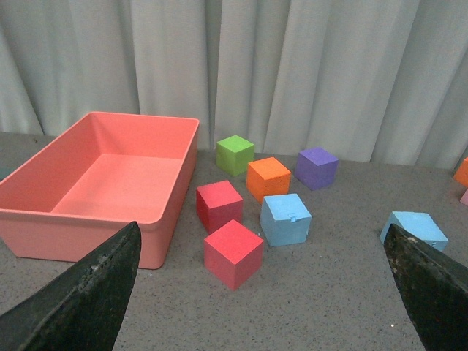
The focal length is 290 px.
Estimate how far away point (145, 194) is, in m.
0.563
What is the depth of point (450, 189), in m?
0.643
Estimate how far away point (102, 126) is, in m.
0.643
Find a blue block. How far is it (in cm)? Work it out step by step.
Location: (285, 217)
Edges: (284, 194), (288, 244)
Span in the image = √((288 − 284)² + (244 − 194)²) = 50 px
Physical span ≈ 8.0 cm
Depth = focal length × physical span ÷ span in the image = 290 × 8.0 ÷ 50 = 46.4 cm
